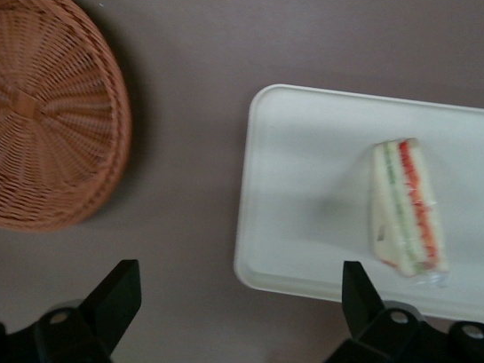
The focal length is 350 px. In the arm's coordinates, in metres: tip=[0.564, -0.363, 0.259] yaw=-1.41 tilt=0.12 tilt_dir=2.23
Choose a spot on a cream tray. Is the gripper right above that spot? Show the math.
Cream tray: at (303, 195)
Spot straight below the gripper: (279, 151)
Gap right in the picture ≈ 0.029 m
Gap up in the picture ≈ -0.054 m
Picture right, in the arm's axes = (cos(yaw), sin(yaw)) = (cos(-1.41), sin(-1.41)) = (0.160, -0.987)
Picture up, in the arm's axes = (-sin(yaw), cos(yaw)) = (0.987, 0.160)
Move = gap right × picture right + gap up × picture up = 0.029 × (0.160, -0.987) + (-0.054) × (0.987, 0.160) = (-0.049, -0.037) m
Goal = tip + move = (0.564, -0.363) + (-0.049, -0.037) = (0.515, -0.400) m
Length of the move = √((-0.049)² + (-0.037)²) = 0.061 m
Lined up (within 0.02 m)? 0.061 ≥ 0.02, so no
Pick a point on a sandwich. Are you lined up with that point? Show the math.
Sandwich: at (408, 208)
Spot straight below the gripper: (279, 151)
Gap right in the picture ≈ 0.135 m
Gap up in the picture ≈ -0.044 m
Picture right, in the arm's axes = (cos(yaw), sin(yaw)) = (cos(-1.41), sin(-1.41)) = (0.160, -0.987)
Picture up, in the arm's axes = (-sin(yaw), cos(yaw)) = (0.987, 0.160)
Move = gap right × picture right + gap up × picture up = 0.135 × (0.160, -0.987) + (-0.044) × (0.987, 0.160) = (-0.022, -0.140) m
Goal = tip + move = (0.564, -0.363) + (-0.022, -0.140) = (0.542, -0.503) m
Length of the move = √((-0.022)² + (-0.140)²) = 0.142 m
Lined up (within 0.02 m)? 0.142 ≥ 0.02, so no
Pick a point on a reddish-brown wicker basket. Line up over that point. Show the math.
Reddish-brown wicker basket: at (44, 151)
Spot straight below the gripper: (279, 151)
Gap right in the picture ≈ -0.289 m
Gap up in the picture ≈ 0.002 m
Picture right, in the arm's axes = (cos(yaw), sin(yaw)) = (cos(-1.41), sin(-1.41)) = (0.160, -0.987)
Picture up, in the arm's axes = (-sin(yaw), cos(yaw)) = (0.987, 0.160)
Move = gap right × picture right + gap up × picture up = -0.289 × (0.160, -0.987) + 0.002 × (0.987, 0.160) = (-0.044, 0.286) m
Goal = tip + move = (0.564, -0.363) + (-0.044, 0.286) = (0.520, -0.077) m
Length of the move = √((-0.044)² + 0.286²) = 0.289 m
Lined up already (within 0.02 m)? 0.289 ≥ 0.02, so no
